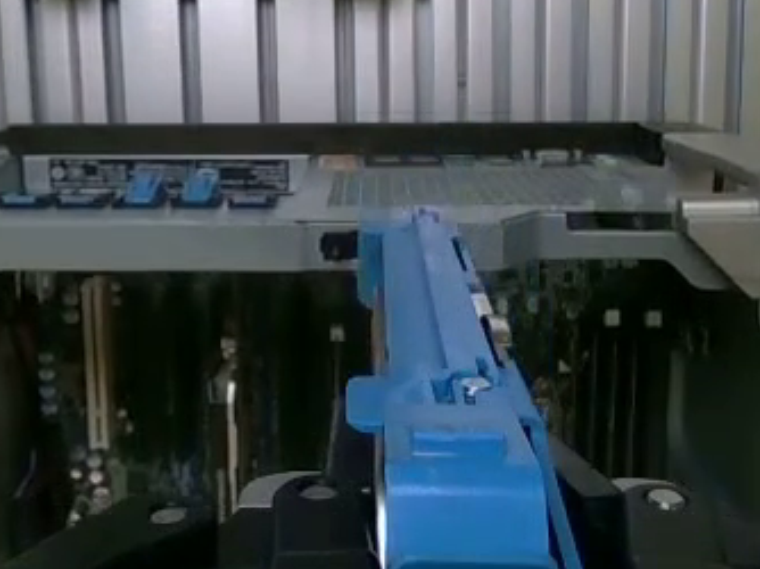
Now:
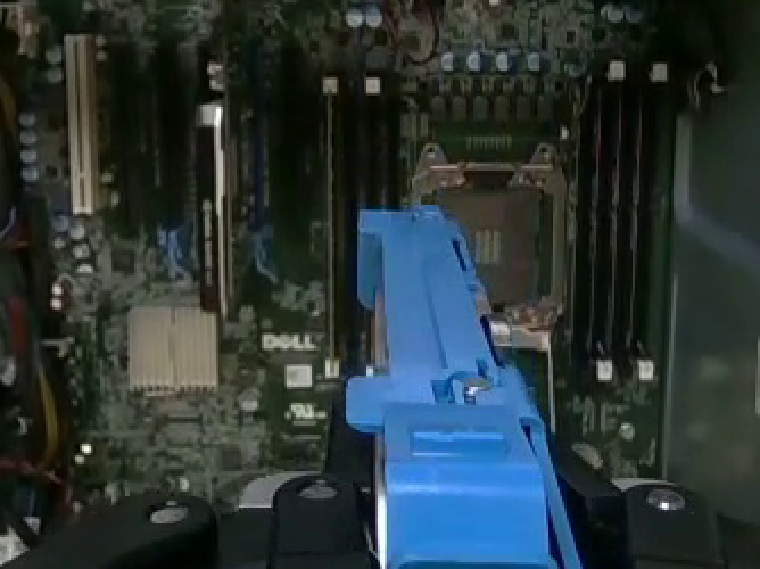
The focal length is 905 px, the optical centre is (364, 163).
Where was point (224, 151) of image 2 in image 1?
[236, 423]
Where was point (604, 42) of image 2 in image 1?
[600, 281]
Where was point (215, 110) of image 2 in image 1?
[228, 383]
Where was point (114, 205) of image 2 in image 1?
[129, 433]
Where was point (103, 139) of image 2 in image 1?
[119, 373]
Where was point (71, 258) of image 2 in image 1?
[88, 484]
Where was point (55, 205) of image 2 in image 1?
[72, 435]
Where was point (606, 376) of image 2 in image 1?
out of view
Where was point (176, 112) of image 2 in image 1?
[190, 349]
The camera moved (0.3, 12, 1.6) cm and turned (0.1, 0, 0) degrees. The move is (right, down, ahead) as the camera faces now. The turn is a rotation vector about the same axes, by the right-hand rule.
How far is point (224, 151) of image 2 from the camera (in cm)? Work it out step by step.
In image 1: (236, 423)
Lens distortion: small
With the camera's turn undone = (236, 423) rotated by (-0.1, 0, 0) degrees = (236, 425)
Disparity in y = 425 - 151 = 274 px
Pixels from centre = 425 - 163 = 262 px
Depth = (focal length × move down - pixels from centre × move ahead) / disparity = (905 × 12 - 262 × 1.6) / 274 = (10860 - 419.2) / 274 = 10440.8 / 274 = 38.1 cm
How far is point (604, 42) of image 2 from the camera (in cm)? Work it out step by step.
In image 1: (600, 281)
Lens distortion: small
With the camera's turn undone = (600, 281) rotated by (-0.1, 0, 0) degrees = (600, 283)
Disparity in y = 283 - 42 = 241 px
Pixels from centre = 283 - 163 = 120 px
Depth = (focal length × move down - pixels from centre × move ahead) / disparity = (905 × 12 - 120 × 1.6) / 241 = (10860 - 192) / 241 = 10668 / 241 = 44.3 cm
